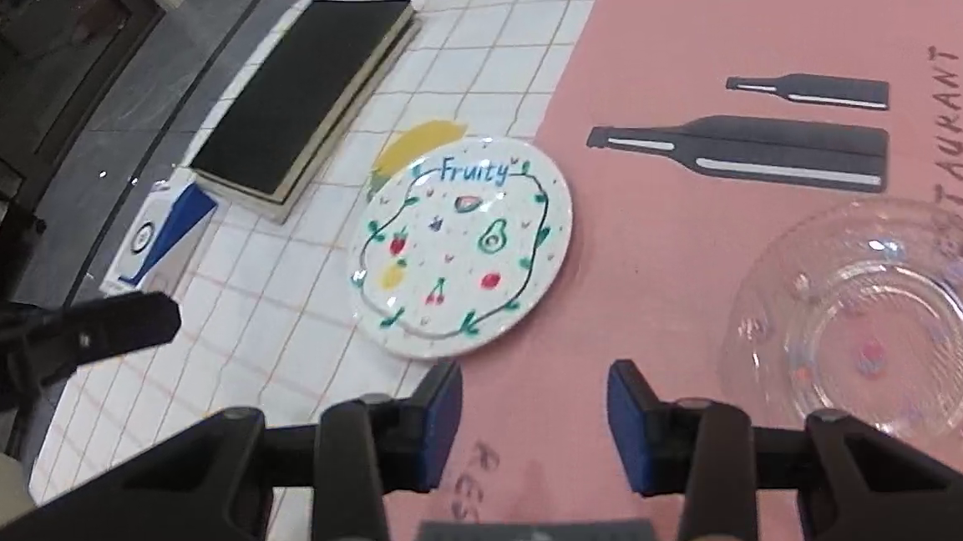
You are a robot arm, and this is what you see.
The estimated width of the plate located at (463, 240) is fifteen centimetres.
